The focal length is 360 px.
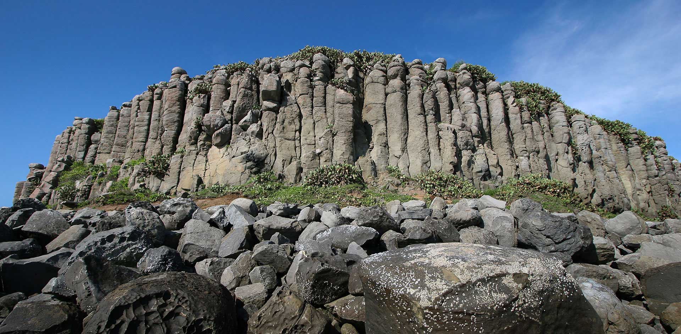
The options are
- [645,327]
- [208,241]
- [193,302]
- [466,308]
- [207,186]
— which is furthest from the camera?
[207,186]

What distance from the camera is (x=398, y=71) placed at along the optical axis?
19.3 metres

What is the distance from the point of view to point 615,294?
21.9 ft

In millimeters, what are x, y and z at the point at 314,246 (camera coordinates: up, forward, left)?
(-1727, 7805, 570)

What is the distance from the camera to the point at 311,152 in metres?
16.9

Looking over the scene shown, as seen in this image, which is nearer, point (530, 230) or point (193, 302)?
point (193, 302)

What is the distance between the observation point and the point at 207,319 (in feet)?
16.1

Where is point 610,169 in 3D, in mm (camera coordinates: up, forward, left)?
(-159, 21297, -16124)

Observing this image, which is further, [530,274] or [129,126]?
[129,126]

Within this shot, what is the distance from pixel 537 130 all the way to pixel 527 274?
60.2ft

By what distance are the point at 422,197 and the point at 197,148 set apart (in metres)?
11.5

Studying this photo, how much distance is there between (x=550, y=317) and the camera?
176 inches

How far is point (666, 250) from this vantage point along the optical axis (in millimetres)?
8781

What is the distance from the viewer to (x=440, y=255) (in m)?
4.94

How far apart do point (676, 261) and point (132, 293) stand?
1126 cm

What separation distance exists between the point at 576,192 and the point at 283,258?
1664 centimetres

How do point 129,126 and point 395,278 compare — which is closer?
point 395,278

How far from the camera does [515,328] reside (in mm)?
4203

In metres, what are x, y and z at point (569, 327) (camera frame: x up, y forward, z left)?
(-2.06, 4.60, -2.96)

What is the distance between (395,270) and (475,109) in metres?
17.1

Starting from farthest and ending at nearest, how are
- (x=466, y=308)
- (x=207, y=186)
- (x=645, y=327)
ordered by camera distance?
(x=207, y=186) > (x=645, y=327) > (x=466, y=308)

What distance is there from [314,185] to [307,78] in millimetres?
6551

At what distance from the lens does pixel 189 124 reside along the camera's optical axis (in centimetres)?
1891
